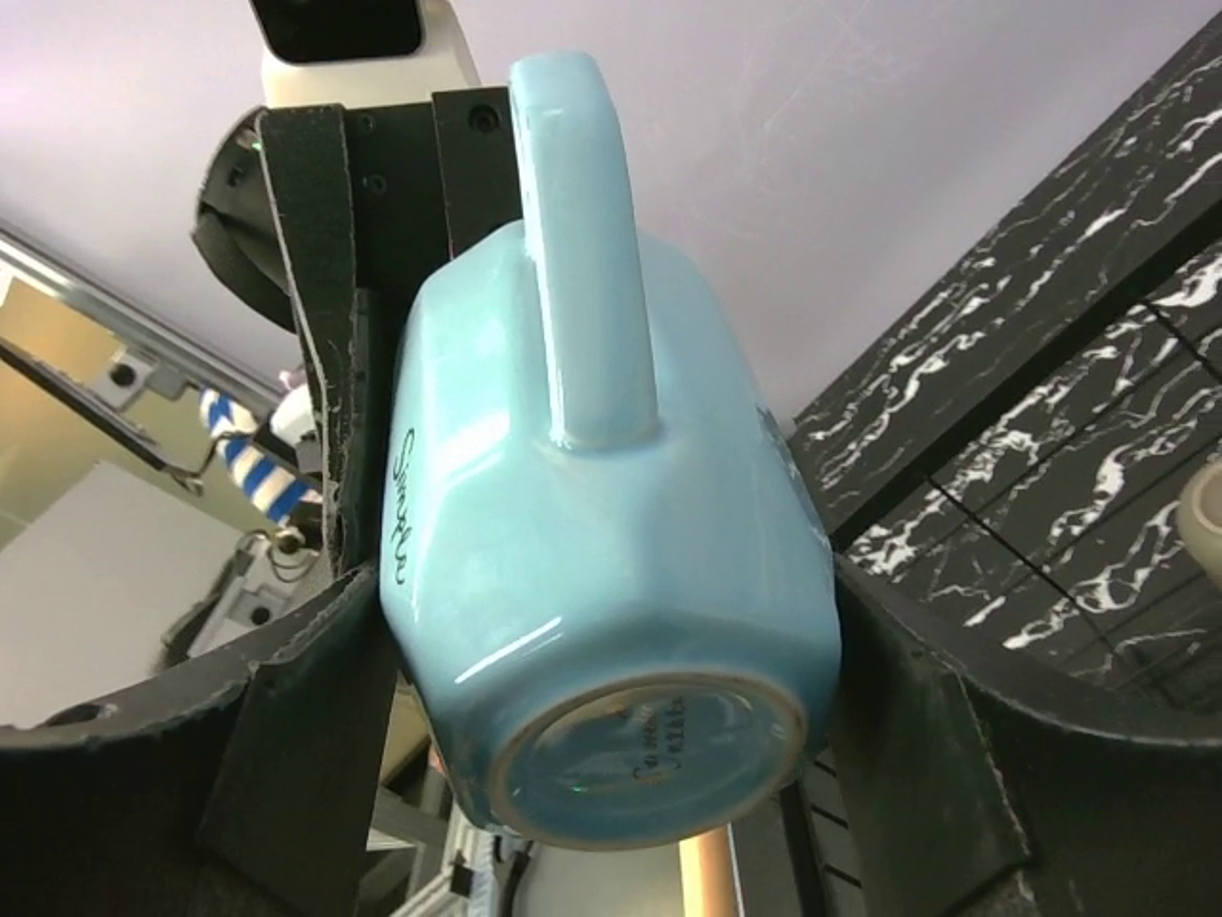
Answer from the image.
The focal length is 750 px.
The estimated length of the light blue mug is 0.110 metres.
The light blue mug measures 0.063 metres across.
